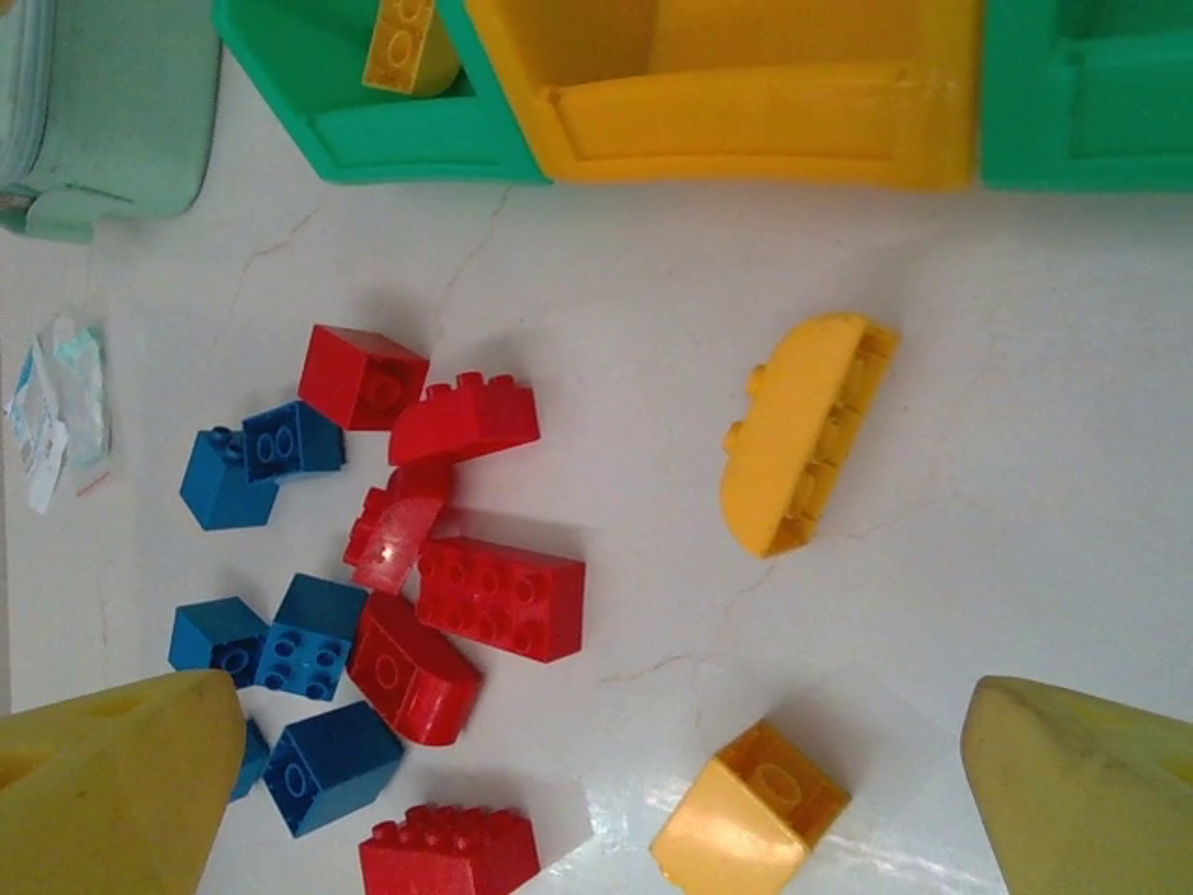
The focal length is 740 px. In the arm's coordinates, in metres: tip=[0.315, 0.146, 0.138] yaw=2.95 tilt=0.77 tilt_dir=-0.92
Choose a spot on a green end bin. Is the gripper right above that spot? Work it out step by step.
Green end bin: at (1087, 103)
Going straight down, the gripper lands at: (875, 580)
Error right in the image: about 0.050 m
Error up in the image: about 0.096 m
Image right, in the arm's axes = (cos(yaw), sin(yaw)) = (cos(2.95), sin(2.95)) = (-0.982, 0.190)
Image up, in the arm's axes = (-sin(yaw), cos(yaw)) = (-0.190, -0.982)
Move = error right * image right + error up * image up = 0.050 * (-0.982, 0.190) + 0.096 * (-0.190, -0.982) = (-0.067, -0.085) m
Goal = tip + move = (0.315, 0.146) + (-0.067, -0.085) = (0.248, 0.061) m
Length of the move = sqrt((-0.067)^2 + (-0.085)^2) = 0.108 m
Lined up (within 0.02 m)? 0.108 >= 0.02, so no
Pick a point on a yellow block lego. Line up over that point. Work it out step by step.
Yellow block lego: at (759, 806)
Going straight down, the gripper lands at: (875, 580)
Error right in the image: about -0.019 m
Error up in the image: about -0.055 m
Image right, in the arm's axes = (cos(yaw), sin(yaw)) = (cos(2.95), sin(2.95)) = (-0.982, 0.190)
Image up, in the arm's axes = (-sin(yaw), cos(yaw)) = (-0.190, -0.982)
Move = error right * image right + error up * image up = -0.019 * (-0.982, 0.190) + (-0.055) * (-0.190, -0.982) = (0.029, 0.050) m
Goal = tip + move = (0.315, 0.146) + (0.029, 0.050) = (0.344, 0.196) m
Length of the move = sqrt(0.029^2 + 0.050^2) = 0.058 m
Lined up to begin with (within 0.02 m)? 0.058 >= 0.02, so no
